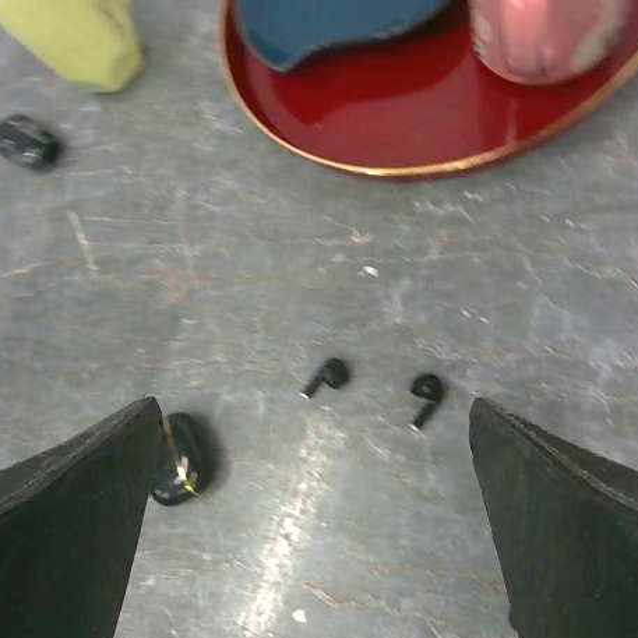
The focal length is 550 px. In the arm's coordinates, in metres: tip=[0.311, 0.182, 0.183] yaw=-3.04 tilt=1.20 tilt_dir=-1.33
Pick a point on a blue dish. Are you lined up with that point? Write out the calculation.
Blue dish: pixel (282, 31)
Going straight down, the gripper lands at: (413, 461)
Gap right in the picture ≈ -0.068 m
Gap up in the picture ≈ 0.289 m
Picture right, in the arm's axes = (cos(yaw), sin(yaw)) = (cos(-3.04), sin(-3.04)) = (-0.995, -0.101)
Picture up, in the arm's axes = (-sin(yaw), cos(yaw)) = (0.101, -0.995)
Move = gap right × picture right + gap up × picture up = -0.068 × (-0.995, -0.101) + 0.289 × (0.101, -0.995) = (0.097, -0.281) m
Target = tip + move = (0.311, 0.182) + (0.097, -0.281) = (0.408, -0.099) m
Length of the move = √(0.097² + (-0.281)²) = 0.297 m
Lined up (within 0.02 m)? 0.297 ≥ 0.02, so no
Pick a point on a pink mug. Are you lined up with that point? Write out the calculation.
Pink mug: pixel (536, 42)
Going straight down, the gripper lands at: (413, 461)
Gap right in the picture ≈ 0.081 m
Gap up in the picture ≈ 0.171 m
Picture right, in the arm's axes = (cos(yaw), sin(yaw)) = (cos(-3.04), sin(-3.04)) = (-0.995, -0.101)
Picture up, in the arm's axes = (-sin(yaw), cos(yaw)) = (0.101, -0.995)
Move = gap right × picture right + gap up × picture up = 0.081 × (-0.995, -0.101) + 0.171 × (0.101, -0.995) = (-0.063, -0.178) m
Target = tip + move = (0.311, 0.182) + (-0.063, -0.178) = (0.248, 0.004) m
Length of the move = √((-0.063)² + (-0.178)²) = 0.189 m
Lined up (within 0.02 m)? 0.189 ≥ 0.02, so no
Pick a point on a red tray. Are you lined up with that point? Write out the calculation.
Red tray: pixel (409, 105)
Going straight down, the gripper lands at: (413, 461)
Gap right in the picture ≈ 0.013 m
Gap up in the picture ≈ 0.226 m
Picture right, in the arm's axes = (cos(yaw), sin(yaw)) = (cos(-3.04), sin(-3.04)) = (-0.995, -0.101)
Picture up, in the arm's axes = (-sin(yaw), cos(yaw)) = (0.101, -0.995)
Move = gap right × picture right + gap up × picture up = 0.013 × (-0.995, -0.101) + 0.226 × (0.101, -0.995) = (0.010, -0.226) m
Target = tip + move = (0.311, 0.182) + (0.010, -0.226) = (0.321, -0.044) m
Length of the move = √(0.010² + (-0.226)²) = 0.226 m
Lined up (within 0.02 m)? 0.226 ≥ 0.02, so no
